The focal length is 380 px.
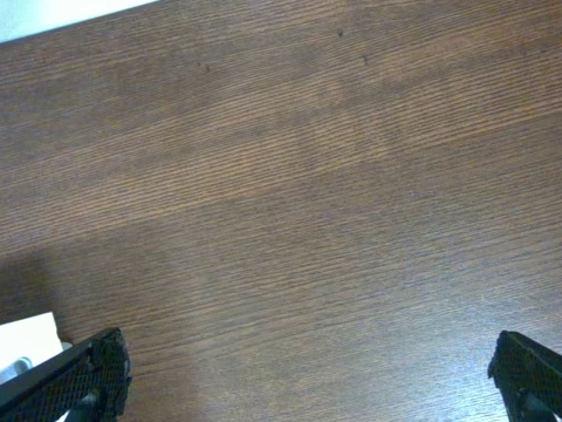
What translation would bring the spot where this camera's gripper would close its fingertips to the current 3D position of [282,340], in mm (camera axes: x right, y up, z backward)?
(-5, -55, -169)

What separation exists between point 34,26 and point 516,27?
1.123 feet

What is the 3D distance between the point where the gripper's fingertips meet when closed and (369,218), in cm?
17.6

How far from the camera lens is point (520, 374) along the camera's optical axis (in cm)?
8.0

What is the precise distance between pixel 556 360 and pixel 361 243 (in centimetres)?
18.9

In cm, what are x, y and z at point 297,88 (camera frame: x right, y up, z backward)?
(1.2, 8.6, -26.5)

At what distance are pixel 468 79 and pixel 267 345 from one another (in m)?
0.232

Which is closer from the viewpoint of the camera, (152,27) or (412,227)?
(412,227)

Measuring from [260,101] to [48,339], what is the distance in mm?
196

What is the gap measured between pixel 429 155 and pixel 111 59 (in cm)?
23.5

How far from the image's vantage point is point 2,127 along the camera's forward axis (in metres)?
0.286

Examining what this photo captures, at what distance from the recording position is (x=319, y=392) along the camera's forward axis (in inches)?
10.28

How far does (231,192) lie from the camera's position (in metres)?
0.269

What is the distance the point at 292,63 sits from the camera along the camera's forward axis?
0.873 ft

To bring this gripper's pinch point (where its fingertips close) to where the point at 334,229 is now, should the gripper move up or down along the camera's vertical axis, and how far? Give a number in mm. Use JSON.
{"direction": "up", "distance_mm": 22}

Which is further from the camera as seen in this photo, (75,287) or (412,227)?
(75,287)

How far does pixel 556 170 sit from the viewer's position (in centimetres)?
24.7

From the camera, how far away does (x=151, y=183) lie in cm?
27.5

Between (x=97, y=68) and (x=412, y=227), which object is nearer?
(x=412, y=227)

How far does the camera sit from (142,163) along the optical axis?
275 mm

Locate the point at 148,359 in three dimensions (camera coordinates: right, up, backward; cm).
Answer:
(-9.2, -10.4, -27.3)

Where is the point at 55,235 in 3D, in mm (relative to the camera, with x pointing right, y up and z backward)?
(-159, -17, -281)

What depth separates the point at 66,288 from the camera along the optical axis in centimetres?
28.0

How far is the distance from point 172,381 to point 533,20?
35.7 centimetres

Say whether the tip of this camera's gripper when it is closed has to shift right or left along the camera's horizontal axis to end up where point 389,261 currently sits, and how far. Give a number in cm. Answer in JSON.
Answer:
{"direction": "right", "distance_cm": 6.8}
